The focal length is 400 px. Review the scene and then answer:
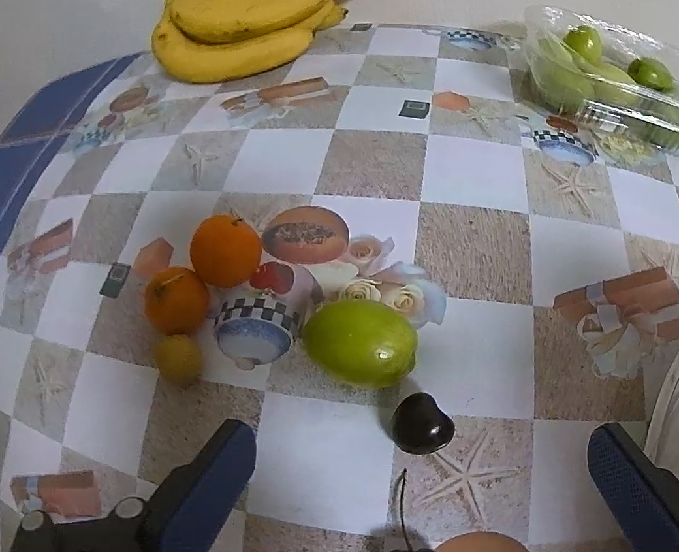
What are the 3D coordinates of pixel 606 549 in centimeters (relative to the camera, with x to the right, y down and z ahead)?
(12.1, 13.1, 12.6)

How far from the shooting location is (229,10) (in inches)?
12.00

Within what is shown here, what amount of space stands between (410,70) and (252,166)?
16.4 centimetres

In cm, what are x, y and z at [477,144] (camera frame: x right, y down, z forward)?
(9.2, -9.4, 25.7)

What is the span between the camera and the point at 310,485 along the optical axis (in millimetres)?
168

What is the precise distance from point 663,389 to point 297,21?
0.396m

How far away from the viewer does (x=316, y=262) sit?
0.227 metres

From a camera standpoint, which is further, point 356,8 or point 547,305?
point 356,8

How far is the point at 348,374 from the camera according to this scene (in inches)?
6.66

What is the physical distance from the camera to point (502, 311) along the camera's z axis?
196 millimetres

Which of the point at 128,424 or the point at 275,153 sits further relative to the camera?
the point at 275,153

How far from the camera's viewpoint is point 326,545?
153 millimetres

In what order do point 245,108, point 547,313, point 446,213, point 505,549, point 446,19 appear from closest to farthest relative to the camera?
1. point 505,549
2. point 547,313
3. point 446,213
4. point 245,108
5. point 446,19

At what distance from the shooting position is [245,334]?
21.1cm

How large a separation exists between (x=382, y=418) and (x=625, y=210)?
208 millimetres

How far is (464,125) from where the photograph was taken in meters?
0.269

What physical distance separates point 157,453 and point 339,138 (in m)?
0.230

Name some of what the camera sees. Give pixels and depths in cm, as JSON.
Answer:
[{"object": "green fruit", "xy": [361, 342], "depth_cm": 16.6}, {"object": "small yellow fruit", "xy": [178, 358], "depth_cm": 18.9}]
